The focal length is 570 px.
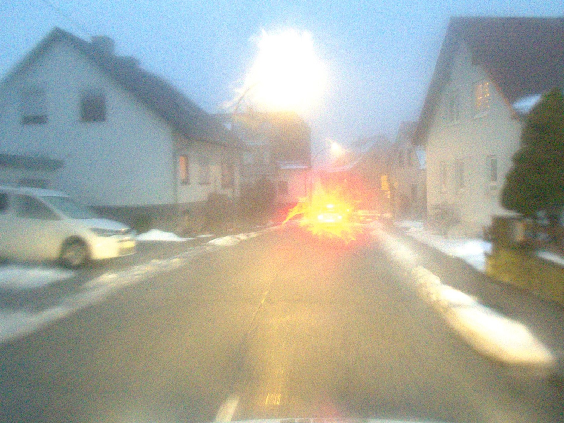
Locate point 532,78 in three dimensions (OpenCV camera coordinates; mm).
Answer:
(8752, -4422, 19697)

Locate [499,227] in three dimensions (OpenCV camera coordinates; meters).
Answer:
(4.17, 0.29, 10.80)

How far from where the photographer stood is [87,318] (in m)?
7.80

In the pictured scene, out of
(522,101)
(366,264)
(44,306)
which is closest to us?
(44,306)

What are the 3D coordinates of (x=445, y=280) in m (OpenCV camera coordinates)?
(3.14, 1.26, 10.87)

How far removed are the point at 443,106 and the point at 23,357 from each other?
77.7ft

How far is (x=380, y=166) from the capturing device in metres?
67.5

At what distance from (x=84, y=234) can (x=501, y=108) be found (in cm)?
1511

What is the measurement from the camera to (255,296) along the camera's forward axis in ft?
31.4

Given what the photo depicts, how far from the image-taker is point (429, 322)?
7.58m

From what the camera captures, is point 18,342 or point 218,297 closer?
point 18,342

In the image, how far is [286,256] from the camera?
16.5 m

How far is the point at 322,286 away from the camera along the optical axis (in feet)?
35.7

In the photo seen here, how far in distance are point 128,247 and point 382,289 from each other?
20.4 ft

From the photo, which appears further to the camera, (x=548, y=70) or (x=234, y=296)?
(x=548, y=70)

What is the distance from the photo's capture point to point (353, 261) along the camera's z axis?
15.4 meters

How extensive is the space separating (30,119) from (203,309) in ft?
68.1

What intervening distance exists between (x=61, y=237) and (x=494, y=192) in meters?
15.1

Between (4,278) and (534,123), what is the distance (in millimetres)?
10098

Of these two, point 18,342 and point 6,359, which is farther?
point 18,342

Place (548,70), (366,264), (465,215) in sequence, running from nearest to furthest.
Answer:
(366,264), (548,70), (465,215)

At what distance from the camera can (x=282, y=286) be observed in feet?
35.5

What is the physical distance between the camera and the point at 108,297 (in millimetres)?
9465
